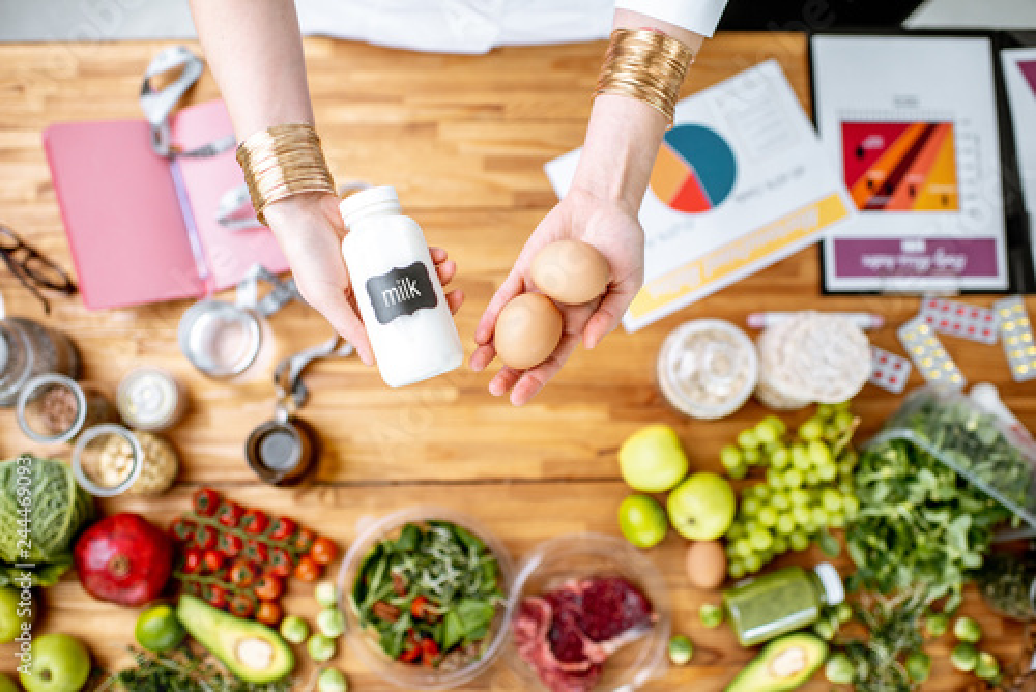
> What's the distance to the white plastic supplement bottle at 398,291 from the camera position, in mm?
640 millimeters from the camera.
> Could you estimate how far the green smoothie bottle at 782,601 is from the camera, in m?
The green smoothie bottle at 782,601 sits about 0.807 meters away.
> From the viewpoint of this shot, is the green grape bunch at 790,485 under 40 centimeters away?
no
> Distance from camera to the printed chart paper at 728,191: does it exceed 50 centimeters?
yes
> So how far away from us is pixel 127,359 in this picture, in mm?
I'd estimate 861 millimeters.
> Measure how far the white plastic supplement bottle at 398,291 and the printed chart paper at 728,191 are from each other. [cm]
Looks like 40.5 centimeters.
